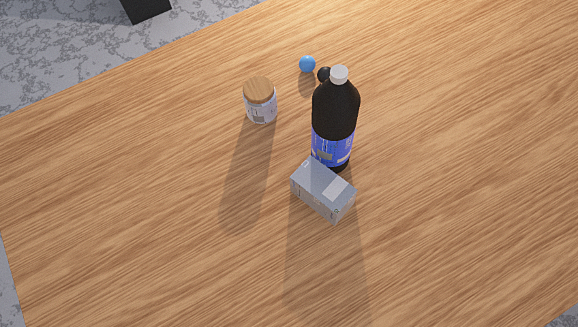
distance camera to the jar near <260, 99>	94 cm
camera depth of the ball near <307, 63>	106 cm
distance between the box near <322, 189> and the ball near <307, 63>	36 cm
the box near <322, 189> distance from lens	87 cm
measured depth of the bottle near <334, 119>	76 cm
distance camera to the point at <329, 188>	87 cm
